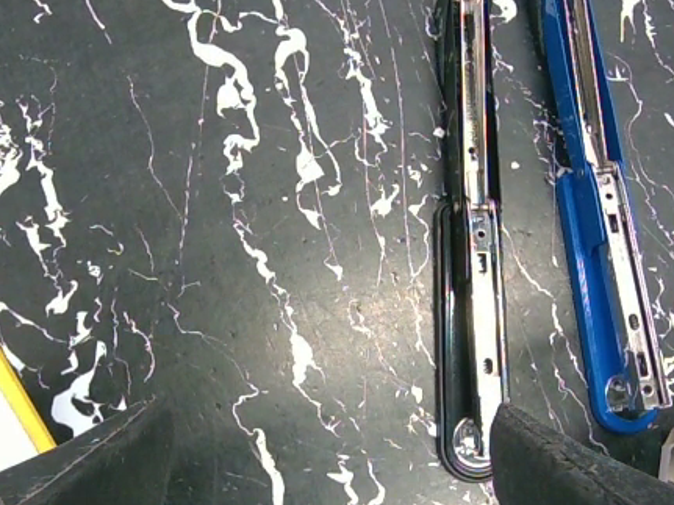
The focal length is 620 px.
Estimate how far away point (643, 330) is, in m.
0.329
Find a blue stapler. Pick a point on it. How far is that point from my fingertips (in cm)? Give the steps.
Where the fingertips would meet: at (328, 416), depth: about 14.9 cm
Blue stapler: at (626, 385), depth: about 33.6 cm
Ahead = object depth - fingertip depth = 33.6 - 14.9 = 18.7 cm
Right of the fingertips: about 16.2 cm
Down from the fingertips: about 0.7 cm
Total distance = sqrt(ahead^2 + right^2 + down^2) = sqrt(18.7^2 + 16.2^2 + 0.7^2) = 24.8 cm
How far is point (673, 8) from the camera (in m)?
0.376
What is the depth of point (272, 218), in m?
0.350
